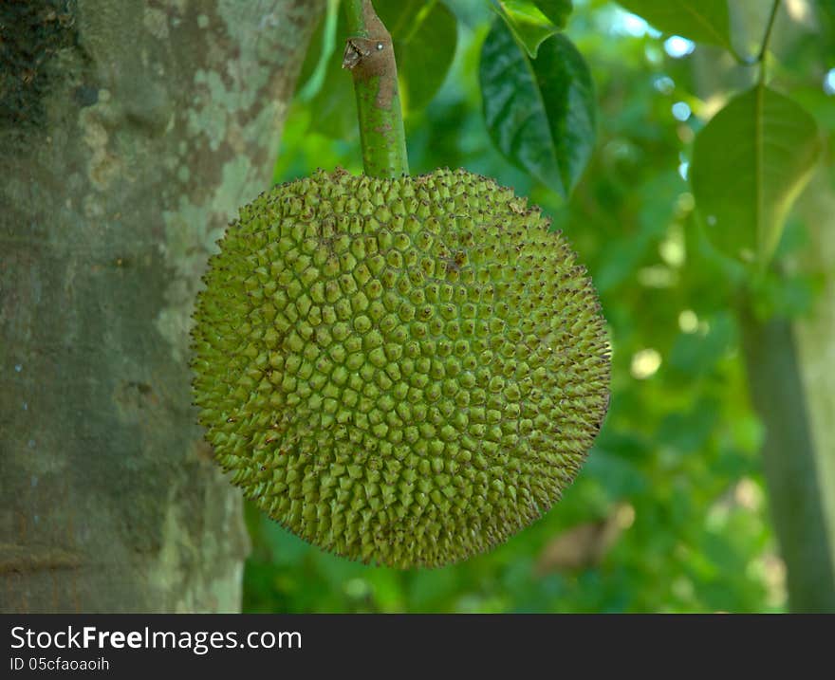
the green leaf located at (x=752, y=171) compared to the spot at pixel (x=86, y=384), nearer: spot at pixel (x=86, y=384)
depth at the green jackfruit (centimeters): 79
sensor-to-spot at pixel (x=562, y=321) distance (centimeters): 81
